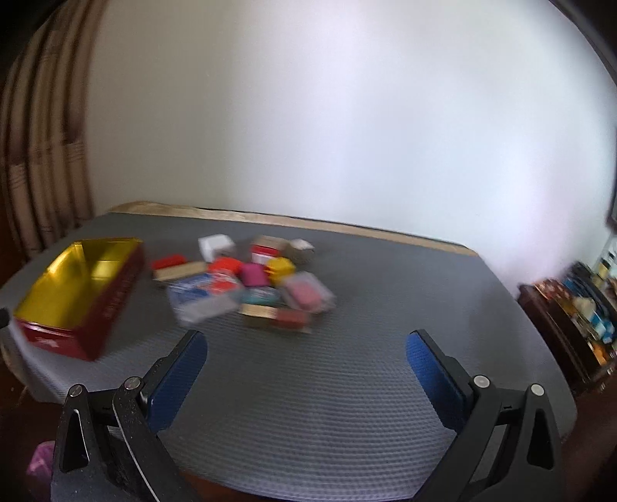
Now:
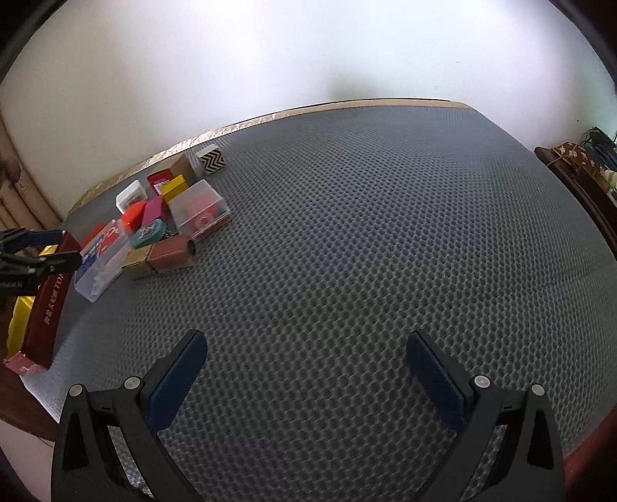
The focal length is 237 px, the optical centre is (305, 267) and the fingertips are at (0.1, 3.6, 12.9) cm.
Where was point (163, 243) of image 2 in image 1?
[286, 311]
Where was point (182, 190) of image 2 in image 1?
[291, 273]
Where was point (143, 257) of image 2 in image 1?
[268, 315]
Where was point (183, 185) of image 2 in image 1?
[292, 269]
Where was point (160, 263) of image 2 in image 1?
[282, 324]
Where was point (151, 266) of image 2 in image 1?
[269, 323]
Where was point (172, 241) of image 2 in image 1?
[295, 313]
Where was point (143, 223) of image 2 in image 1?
[248, 282]
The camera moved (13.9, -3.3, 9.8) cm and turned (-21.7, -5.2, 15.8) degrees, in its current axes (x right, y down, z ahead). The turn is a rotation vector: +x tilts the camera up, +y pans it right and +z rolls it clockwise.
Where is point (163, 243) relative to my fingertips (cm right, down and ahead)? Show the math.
Same point in image 1: (286, 311)
Lens distortion: too large to triangulate
Depth ~ 19.1 cm
Right of the camera ~ -13.2 cm
Down from the camera ~ -2.2 cm
Offset = (right, down, depth) - fingertips = (-13.2, -2.2, 19.1) - (0.1, 3.6, 12.9) = (-13.3, -5.8, 6.2) cm
Is that point where the fingertips would close? no
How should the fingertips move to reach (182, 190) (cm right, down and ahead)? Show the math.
Same point in image 1: (291, 273)
Lens distortion: too large to triangulate
Depth ~ 24.7 cm
Right of the camera ~ -14.8 cm
Down from the camera ~ -9.2 cm
Offset = (right, down, depth) - fingertips = (-14.8, -9.2, 24.7) - (0.1, 3.6, 12.9) = (-14.9, -12.8, 11.8) cm
Is that point where the fingertips would close? no
